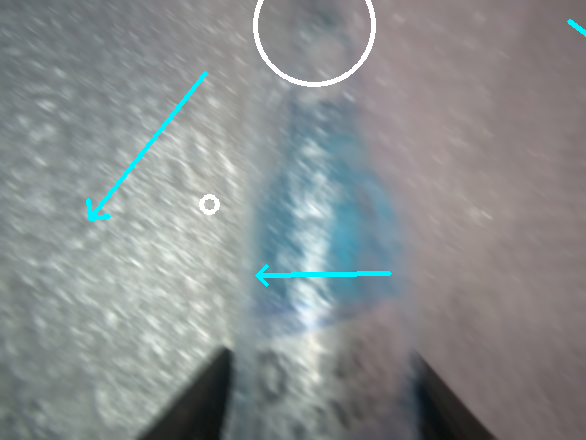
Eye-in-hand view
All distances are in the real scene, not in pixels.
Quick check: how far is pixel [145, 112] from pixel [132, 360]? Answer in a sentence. A string stretched from pixel [145, 112] to pixel [132, 360] would measure 4.2 inches.
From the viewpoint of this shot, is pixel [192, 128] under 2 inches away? No
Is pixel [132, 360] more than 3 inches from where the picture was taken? Yes
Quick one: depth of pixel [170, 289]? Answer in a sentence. The camera is separated from pixel [170, 289] by 4.6 inches.
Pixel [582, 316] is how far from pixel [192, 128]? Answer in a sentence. The vector from pixel [192, 128] to pixel [582, 316] has a length of 9.1 inches.
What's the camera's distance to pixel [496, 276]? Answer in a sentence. Pixel [496, 276] is at a depth of 4.9 inches.
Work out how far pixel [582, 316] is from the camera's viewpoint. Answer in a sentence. The distance from the camera to pixel [582, 316] is 4.9 inches.
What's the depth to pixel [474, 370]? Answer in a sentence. The estimated depth of pixel [474, 370] from the camera is 4.7 inches.
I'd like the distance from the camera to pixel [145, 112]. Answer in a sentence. The distance from the camera to pixel [145, 112] is 5.1 inches.
